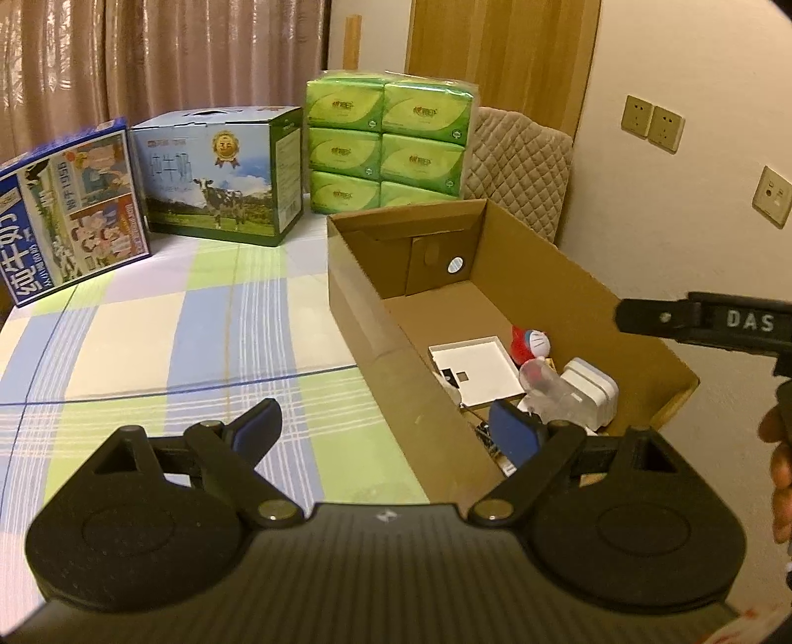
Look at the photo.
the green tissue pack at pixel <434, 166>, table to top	15.6 cm.
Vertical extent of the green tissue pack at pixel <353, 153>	15.1 cm.
